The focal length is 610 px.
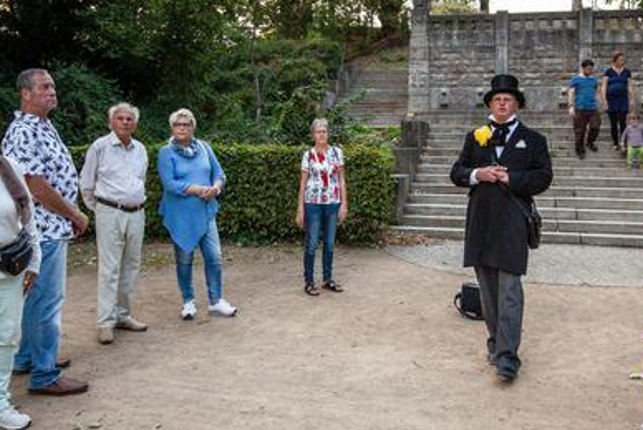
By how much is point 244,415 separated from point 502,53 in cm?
1573

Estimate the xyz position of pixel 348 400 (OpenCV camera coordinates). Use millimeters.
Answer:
(186, 1209, 4054)

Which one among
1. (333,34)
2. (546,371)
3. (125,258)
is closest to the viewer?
(546,371)

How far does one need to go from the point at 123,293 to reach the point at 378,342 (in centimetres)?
225

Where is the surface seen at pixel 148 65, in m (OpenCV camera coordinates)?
(-3.99, -3.47, 14.25)

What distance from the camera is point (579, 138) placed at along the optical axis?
11212 millimetres

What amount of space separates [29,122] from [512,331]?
3550 mm

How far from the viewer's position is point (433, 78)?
17909 millimetres

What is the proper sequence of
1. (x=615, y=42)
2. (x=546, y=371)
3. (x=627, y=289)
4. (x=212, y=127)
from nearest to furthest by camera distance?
1. (x=546, y=371)
2. (x=627, y=289)
3. (x=212, y=127)
4. (x=615, y=42)

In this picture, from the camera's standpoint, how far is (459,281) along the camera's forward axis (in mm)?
7017

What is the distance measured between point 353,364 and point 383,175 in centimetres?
444

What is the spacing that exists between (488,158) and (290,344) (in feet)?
7.27

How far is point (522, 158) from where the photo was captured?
14.0ft

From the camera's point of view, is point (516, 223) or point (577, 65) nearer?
point (516, 223)

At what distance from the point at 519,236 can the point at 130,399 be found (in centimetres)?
281

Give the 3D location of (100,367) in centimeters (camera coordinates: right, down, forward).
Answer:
(-162, 112, 468)

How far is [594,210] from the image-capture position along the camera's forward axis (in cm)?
965

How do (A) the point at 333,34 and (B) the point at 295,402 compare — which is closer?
(B) the point at 295,402

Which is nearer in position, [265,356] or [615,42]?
[265,356]

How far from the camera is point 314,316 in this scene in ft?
19.4

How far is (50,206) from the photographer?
4.07m

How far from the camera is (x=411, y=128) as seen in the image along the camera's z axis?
11521 mm

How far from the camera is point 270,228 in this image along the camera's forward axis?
9088 millimetres
